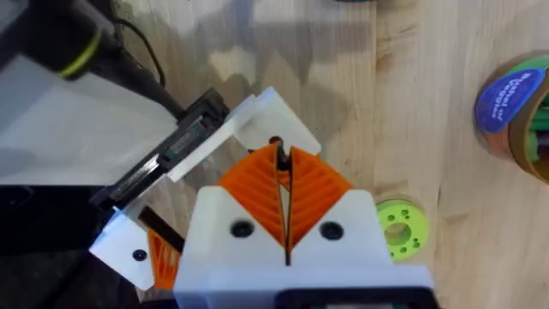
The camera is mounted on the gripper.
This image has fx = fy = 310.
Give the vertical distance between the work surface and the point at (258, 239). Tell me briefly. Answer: The point at (258, 239) is 28.4 cm above the work surface.
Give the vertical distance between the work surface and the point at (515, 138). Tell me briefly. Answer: Measured up from the work surface, the point at (515, 138) is at 8.5 cm.
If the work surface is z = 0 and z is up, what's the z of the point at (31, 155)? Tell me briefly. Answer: Relative to the work surface, the height of the point at (31, 155) is 25.9 cm.
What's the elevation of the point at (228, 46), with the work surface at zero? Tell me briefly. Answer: Relative to the work surface, the height of the point at (228, 46) is 0.0 cm.
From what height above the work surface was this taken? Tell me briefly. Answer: The lens's height over the work surface is 37.5 cm.
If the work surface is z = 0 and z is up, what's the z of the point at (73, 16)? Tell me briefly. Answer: Relative to the work surface, the height of the point at (73, 16) is 28.5 cm.
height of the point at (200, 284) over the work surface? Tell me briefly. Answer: Relative to the work surface, the height of the point at (200, 284) is 30.1 cm.
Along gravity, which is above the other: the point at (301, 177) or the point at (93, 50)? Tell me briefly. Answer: The one that's higher is the point at (93, 50).
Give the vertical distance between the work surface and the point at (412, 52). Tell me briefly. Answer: Relative to the work surface, the height of the point at (412, 52) is 0.0 cm.
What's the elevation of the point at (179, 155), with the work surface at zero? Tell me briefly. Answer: Measured up from the work surface, the point at (179, 155) is at 19.7 cm.
